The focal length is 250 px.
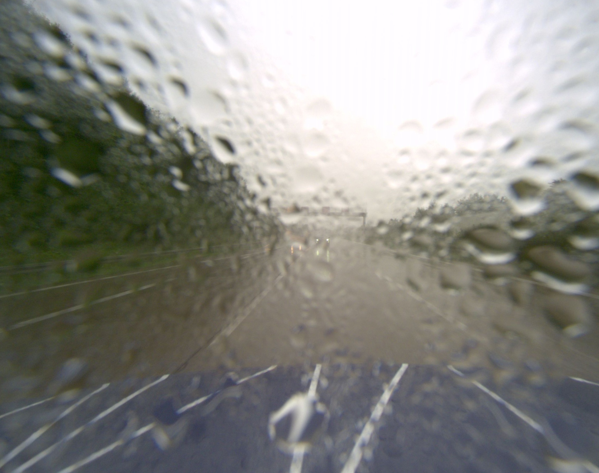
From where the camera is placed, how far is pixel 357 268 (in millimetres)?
12060

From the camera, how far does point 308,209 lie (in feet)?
176

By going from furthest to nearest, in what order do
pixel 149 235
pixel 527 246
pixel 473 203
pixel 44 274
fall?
pixel 473 203 → pixel 149 235 → pixel 44 274 → pixel 527 246

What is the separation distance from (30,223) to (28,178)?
5.20 meters

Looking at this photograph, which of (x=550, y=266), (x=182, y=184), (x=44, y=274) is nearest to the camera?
(x=550, y=266)

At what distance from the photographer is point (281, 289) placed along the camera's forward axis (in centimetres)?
787

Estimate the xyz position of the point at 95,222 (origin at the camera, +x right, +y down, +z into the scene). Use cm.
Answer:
(-1313, -87, 1771)

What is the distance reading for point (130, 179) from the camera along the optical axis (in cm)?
3025

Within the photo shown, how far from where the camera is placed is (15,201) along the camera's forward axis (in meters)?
14.1

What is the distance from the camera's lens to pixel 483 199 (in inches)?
1765

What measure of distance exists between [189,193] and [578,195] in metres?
61.2

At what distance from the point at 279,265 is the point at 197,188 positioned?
4859 centimetres

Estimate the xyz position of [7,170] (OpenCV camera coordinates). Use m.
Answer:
(-15.25, -3.47, 14.78)

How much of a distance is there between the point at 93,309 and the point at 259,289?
160 inches

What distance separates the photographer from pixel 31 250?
1399 centimetres

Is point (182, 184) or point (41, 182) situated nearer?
point (41, 182)

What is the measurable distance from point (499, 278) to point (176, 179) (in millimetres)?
55296

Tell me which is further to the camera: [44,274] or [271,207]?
[271,207]

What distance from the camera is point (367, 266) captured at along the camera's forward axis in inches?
504

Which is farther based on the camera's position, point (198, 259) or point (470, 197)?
point (470, 197)

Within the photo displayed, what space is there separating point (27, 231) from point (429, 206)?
7622 centimetres

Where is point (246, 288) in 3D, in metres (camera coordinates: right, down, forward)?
(-1.67, 1.68, 8.38)

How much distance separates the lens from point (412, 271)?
10.6 meters
